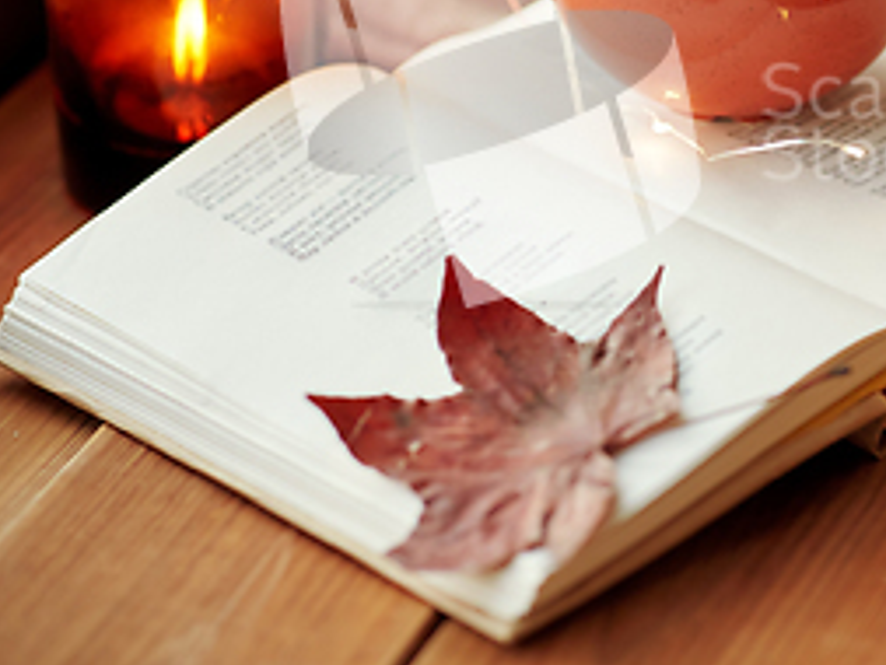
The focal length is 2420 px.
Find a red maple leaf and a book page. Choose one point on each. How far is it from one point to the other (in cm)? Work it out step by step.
Red maple leaf: at (516, 425), depth ≈ 51.1 cm
Book page: at (369, 299), depth ≈ 53.9 cm
Difference in the image plane ≈ 4.2 cm
Depth difference = 53.9 - 51.1 = 2.8 cm
Straight-line distance = √(difference in the image plane² + depth difference²) = √(4.2² + 2.8²) = 5.0 cm
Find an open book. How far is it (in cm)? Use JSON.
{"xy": [579, 222], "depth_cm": 56.1}
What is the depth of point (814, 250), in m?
0.551
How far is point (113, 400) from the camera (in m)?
0.536
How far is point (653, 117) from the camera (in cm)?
59.6
